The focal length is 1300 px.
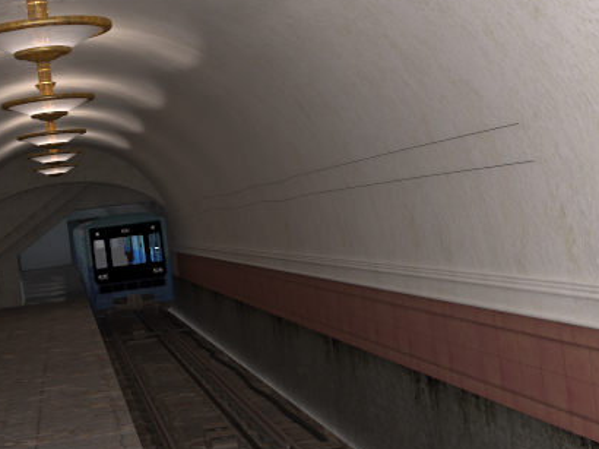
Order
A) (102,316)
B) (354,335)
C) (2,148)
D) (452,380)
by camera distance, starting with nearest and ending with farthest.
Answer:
(452,380) → (354,335) → (2,148) → (102,316)

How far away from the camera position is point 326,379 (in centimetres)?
1606

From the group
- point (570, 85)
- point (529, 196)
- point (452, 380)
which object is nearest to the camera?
point (570, 85)

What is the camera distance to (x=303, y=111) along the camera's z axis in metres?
12.5

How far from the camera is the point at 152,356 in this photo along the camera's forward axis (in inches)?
1132

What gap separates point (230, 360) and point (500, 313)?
1651 cm

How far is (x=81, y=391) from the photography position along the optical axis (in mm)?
14912

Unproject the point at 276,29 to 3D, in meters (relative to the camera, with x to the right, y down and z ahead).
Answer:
(-0.19, -1.60, 10.68)

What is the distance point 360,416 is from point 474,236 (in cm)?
554

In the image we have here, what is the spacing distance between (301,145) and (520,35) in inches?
268

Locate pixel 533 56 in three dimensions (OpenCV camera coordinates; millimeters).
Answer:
(1232, -887, 6970)

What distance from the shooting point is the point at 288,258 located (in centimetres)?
1687

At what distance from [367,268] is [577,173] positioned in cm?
550

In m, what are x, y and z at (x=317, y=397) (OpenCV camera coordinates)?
(0.23, 2.22, 16.79)

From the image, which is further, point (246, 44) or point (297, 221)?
point (297, 221)

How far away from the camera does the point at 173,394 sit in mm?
22188

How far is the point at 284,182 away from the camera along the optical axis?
51.5ft

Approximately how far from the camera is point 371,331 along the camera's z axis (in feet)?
42.2

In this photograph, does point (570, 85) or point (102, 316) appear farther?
point (102, 316)

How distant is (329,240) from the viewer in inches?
560

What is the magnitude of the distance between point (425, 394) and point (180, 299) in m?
24.5

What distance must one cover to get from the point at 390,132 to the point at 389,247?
1.70 metres

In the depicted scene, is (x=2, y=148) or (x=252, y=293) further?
(x=2, y=148)
